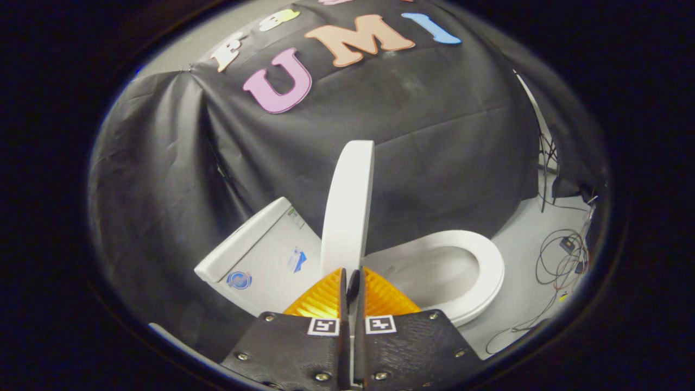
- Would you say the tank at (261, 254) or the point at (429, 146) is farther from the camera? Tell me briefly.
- the point at (429, 146)
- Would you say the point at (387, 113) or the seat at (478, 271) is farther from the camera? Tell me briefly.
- the point at (387, 113)
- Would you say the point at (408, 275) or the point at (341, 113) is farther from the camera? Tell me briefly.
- the point at (341, 113)
